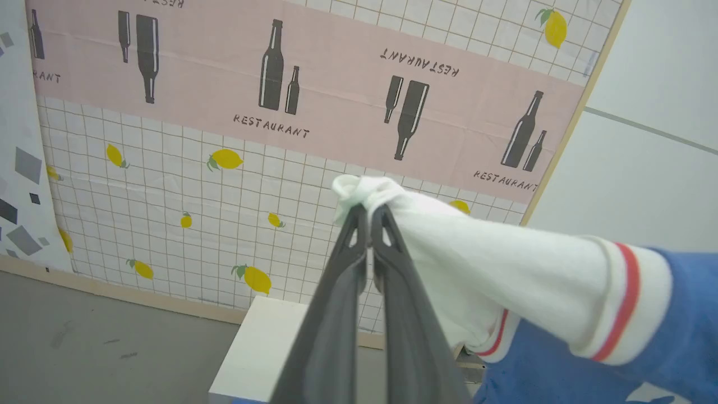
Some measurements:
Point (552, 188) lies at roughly 0.889 m from the camera.
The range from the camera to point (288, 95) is 0.609 m.
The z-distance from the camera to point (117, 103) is 0.611 m.
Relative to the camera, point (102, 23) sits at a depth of 0.547 m.
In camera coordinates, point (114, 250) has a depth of 0.770 m.
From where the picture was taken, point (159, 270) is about 0.797 m away.
